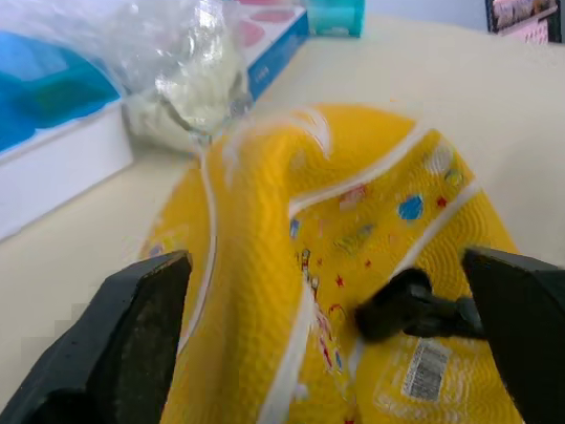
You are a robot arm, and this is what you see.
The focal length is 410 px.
Prompt: So how far away from us is the spot at pixel [284, 67] in this picture (centimeters)? No need to be exact.
Response: 54 centimetres

Prompt: Where along the depth axis is the spot at pixel [179, 235], counting from the camera (centimeters)? No need to be exact.
Response: 13 centimetres

Prompt: Looking from the camera, how much further away is the spot at pixel [242, 104] than the spot at pixel [495, 285] (centimeters)? No need to be exact.
Response: 33 centimetres

Prompt: Depth reading at the spot at pixel [133, 144] (centimeters)? No need to be exact.
Response: 38 centimetres

